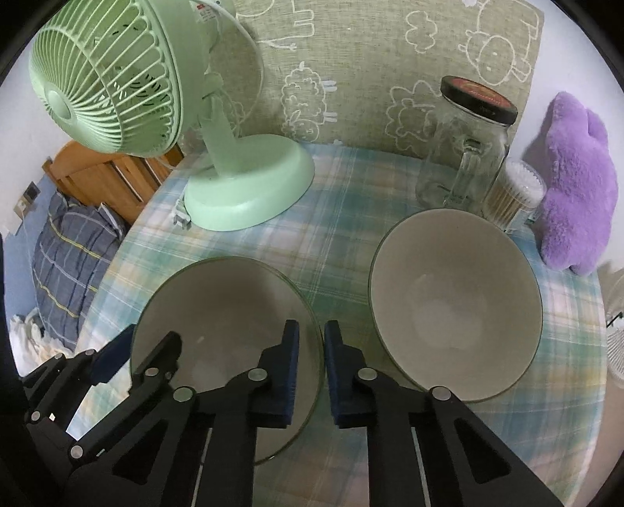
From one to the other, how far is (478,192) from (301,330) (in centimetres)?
19.7

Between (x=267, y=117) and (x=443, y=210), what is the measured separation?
0.922 ft

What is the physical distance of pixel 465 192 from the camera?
0.178 metres

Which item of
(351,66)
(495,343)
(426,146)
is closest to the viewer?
(495,343)

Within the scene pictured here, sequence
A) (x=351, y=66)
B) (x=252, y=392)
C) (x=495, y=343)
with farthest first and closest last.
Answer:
(x=351, y=66)
(x=495, y=343)
(x=252, y=392)

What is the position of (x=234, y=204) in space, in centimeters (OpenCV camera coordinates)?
(-8.1, -6.7, 24.2)

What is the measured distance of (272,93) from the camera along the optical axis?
0.856ft

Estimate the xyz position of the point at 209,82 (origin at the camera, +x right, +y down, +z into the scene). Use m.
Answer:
(-0.092, -0.169, 0.157)

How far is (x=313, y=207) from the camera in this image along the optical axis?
0.249 metres

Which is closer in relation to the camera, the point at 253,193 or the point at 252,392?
the point at 252,392

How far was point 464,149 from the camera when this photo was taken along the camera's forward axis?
0.143 m

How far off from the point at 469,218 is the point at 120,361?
0.254 meters

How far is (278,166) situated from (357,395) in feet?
0.826

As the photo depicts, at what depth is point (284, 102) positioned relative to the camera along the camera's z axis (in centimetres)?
27.0

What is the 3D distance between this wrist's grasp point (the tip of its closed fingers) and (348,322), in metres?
0.064

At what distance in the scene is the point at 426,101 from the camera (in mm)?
213

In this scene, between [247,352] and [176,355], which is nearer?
[176,355]

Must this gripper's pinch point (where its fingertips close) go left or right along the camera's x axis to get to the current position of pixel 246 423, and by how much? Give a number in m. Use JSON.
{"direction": "left", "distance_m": 0.019}

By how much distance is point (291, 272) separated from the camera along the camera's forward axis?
21.3 centimetres

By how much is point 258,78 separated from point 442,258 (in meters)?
0.306

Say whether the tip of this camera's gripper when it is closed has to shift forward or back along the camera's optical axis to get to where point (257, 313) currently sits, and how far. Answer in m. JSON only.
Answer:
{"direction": "forward", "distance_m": 0.031}

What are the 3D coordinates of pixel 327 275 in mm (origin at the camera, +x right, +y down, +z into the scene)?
(14, 7, 209)

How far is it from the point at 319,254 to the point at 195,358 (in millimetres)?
139

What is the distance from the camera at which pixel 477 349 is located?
0.135 meters

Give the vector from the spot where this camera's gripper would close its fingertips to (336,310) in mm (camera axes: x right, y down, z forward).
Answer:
(20, -1, 63)

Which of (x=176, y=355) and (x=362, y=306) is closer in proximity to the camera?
(x=176, y=355)

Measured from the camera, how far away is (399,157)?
0.280 meters
